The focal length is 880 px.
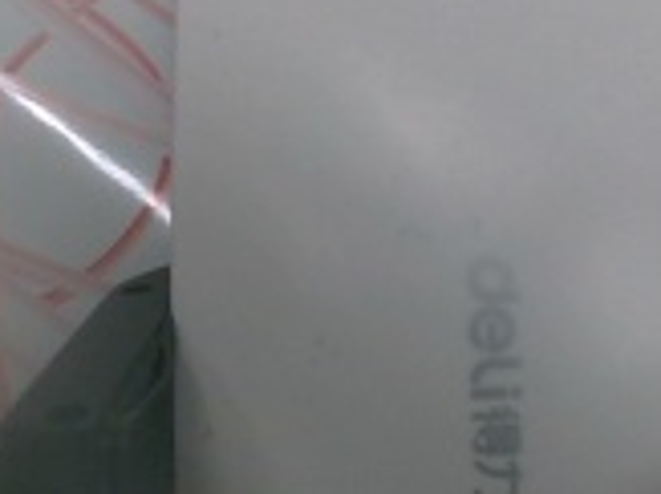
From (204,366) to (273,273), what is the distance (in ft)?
0.035

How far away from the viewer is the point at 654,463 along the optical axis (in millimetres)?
76

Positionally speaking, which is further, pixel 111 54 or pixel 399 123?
pixel 111 54

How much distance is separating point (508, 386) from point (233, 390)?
25mm

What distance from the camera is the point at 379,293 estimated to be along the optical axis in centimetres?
7.9

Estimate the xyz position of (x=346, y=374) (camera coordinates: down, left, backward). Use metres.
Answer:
(0.011, -0.002, -0.079)

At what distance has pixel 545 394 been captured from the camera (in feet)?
0.252

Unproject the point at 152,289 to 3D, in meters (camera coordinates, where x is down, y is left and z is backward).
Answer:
(0.005, 0.019, -0.096)

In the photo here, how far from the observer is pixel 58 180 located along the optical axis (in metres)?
0.117

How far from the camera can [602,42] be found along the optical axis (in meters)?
0.081

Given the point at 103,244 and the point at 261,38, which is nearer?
the point at 261,38

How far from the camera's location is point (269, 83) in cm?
8.4

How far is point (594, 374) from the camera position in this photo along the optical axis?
0.252ft

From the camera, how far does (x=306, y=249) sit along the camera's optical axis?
3.19 inches

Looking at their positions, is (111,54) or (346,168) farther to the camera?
(111,54)

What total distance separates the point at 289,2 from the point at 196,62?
1.1 centimetres

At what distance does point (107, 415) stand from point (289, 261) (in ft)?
0.070

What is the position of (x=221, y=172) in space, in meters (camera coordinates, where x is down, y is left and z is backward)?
(-0.007, 0.010, -0.084)

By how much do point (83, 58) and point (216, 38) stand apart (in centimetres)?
3.9

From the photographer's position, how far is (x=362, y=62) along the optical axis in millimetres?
83
